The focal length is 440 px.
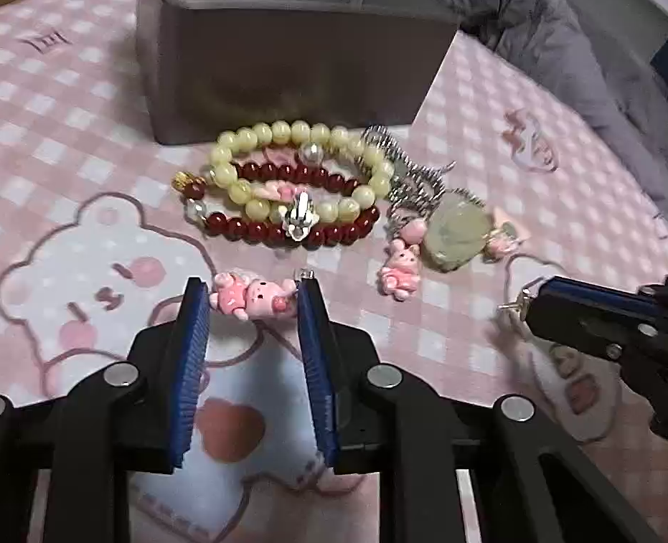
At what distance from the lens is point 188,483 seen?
0.11 metres

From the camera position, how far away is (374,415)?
81 millimetres

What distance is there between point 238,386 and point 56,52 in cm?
19.8

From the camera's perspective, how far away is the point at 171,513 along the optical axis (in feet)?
0.35

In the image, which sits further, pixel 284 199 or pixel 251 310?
pixel 284 199

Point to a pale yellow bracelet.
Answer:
(301, 171)

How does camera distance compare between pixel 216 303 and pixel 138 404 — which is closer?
pixel 138 404

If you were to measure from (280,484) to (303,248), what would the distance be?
88 mm

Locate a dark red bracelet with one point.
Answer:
(257,231)

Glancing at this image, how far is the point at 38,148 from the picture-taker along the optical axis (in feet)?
0.49

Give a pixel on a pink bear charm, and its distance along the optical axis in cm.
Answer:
(255,297), 13.1 cm

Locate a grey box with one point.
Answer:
(294, 64)

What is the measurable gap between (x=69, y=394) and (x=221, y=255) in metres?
0.09

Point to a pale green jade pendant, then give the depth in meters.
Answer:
(455, 236), 0.189 meters

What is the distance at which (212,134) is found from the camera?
0.589 ft

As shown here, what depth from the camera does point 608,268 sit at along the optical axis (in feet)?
0.74

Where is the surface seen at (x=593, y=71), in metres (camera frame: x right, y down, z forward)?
(0.567, -0.373, 0.746)

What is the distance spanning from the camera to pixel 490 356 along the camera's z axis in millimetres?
170

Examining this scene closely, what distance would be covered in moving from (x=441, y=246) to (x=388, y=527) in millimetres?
138

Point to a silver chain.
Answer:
[416,178]

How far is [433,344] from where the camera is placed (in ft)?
0.54

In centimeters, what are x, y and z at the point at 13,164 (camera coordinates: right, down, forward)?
(-12.8, -3.9, 14.1)

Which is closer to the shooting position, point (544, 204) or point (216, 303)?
point (216, 303)
